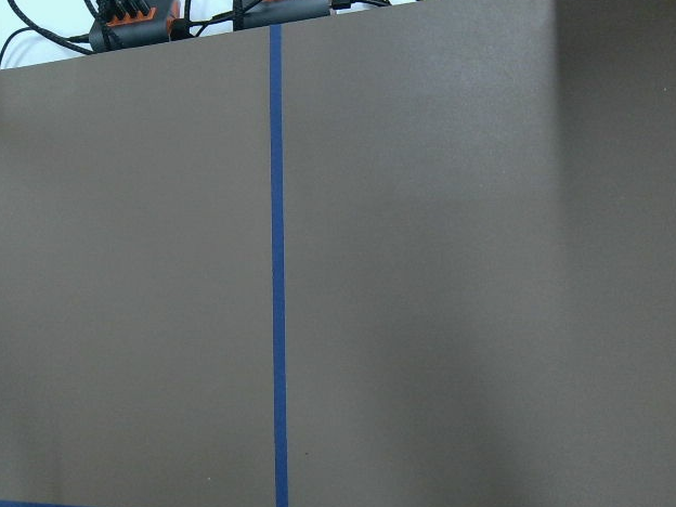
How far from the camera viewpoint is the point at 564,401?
1.145ft

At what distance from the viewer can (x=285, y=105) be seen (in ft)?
1.345

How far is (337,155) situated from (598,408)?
0.264 meters

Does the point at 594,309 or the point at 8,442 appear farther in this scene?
the point at 8,442

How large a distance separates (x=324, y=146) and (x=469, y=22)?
14.6 cm

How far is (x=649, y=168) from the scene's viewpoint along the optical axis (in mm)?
347

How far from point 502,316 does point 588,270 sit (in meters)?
0.068

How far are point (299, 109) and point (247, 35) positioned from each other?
3.24 inches

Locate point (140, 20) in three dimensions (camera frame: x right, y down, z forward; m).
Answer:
(-0.210, -0.248, 0.529)

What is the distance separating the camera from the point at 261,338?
0.401 m

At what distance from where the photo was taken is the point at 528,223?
0.362 metres

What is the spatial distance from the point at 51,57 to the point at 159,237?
0.338 metres

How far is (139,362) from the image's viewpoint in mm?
424

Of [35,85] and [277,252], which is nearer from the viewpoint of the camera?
[277,252]

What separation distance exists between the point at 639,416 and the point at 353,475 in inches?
8.07

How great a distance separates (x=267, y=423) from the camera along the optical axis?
39.6 centimetres

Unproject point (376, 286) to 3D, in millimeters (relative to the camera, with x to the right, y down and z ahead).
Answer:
(29, 25, 384)

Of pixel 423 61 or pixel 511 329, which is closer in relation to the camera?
pixel 511 329

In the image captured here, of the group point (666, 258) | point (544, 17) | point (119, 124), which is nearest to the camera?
point (666, 258)

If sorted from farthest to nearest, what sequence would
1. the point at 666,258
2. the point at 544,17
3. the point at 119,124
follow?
the point at 119,124 → the point at 544,17 → the point at 666,258

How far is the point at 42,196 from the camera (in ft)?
1.500

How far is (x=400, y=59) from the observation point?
391mm

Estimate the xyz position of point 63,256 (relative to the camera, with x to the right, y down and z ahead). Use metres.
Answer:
(-0.246, 0.002, 0.448)
